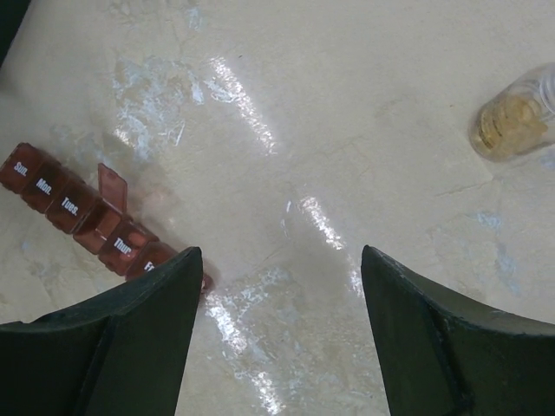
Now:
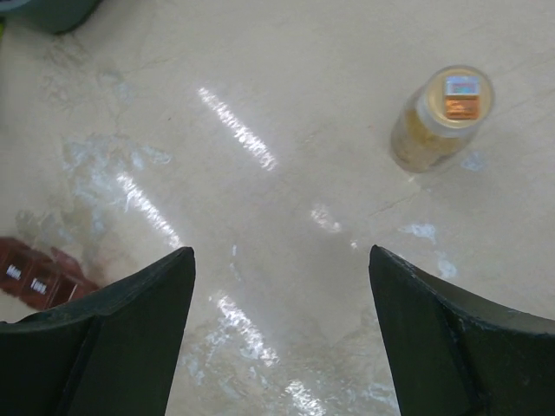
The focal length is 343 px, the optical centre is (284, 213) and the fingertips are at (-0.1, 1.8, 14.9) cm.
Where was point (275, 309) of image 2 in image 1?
[321, 275]
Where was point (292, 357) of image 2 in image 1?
[331, 327]
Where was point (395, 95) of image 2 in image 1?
[482, 79]
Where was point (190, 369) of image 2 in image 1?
[219, 322]
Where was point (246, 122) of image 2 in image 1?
[323, 76]
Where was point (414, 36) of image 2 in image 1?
[513, 22]
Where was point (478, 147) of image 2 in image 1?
out of view
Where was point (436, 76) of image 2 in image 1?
out of view
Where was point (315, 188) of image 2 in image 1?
[384, 158]
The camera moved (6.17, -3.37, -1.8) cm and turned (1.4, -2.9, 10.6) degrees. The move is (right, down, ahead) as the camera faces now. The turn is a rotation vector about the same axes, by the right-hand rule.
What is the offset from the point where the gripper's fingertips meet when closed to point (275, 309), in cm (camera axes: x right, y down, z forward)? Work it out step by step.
In image 1: (321, 275)
Lens distortion: small
Without the rotation = (321, 275) rotated by (-1.4, 2.9, -10.6) degrees = (351, 275)
Shift in x = 351 - 275 = 76 px
Pixels from centre = 351 - 284 = 67 px
Depth = (focal length · move right - pixels from centre · move ahead) / shift = (343 · 6.17 - 67 · (-1.8)) / 76 = (2116.31 - (-120.6)) / 76 = 2236.91 / 76 = 29.4 cm
Right of the camera = (x - centre x) · depth / focal length = (275 - 284) · 29.4 / 343 = -0.8 cm
Down from the camera = (y - centre y) · depth / focal length = (309 - 213) · 29.4 / 343 = 8.2 cm
From the fingertips = (right, down, depth) - fingertips = (-0.8, 8.2, 29.4) - (-0.1, 1.8, 14.9) = (-0.7, 6.4, 14.5) cm
Would closing now pinch that exact spot? no
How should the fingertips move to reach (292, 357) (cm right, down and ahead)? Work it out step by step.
In image 1: (331, 327)
Lens distortion: small
Without the rotation = (331, 327) rotated by (-1.4, 2.9, -10.6) degrees = (371, 325)
Shift in x = 371 - 292 = 79 px
Pixels from centre = 371 - 284 = 87 px
Depth = (focal length · move right - pixels from centre · move ahead) / shift = (343 · 6.17 - 87 · (-1.8)) / 79 = (2116.31 - (-156.6)) / 79 = 2272.91 / 79 = 28.8 cm
Right of the camera ≈ 0.7 cm
Down from the camera ≈ 12.3 cm
From the fingertips = (right, down, depth) - fingertips = (0.7, 12.3, 28.8) - (-0.1, 1.8, 14.9) = (0.8, 10.5, 13.9) cm
Would closing now pinch that exact spot? no
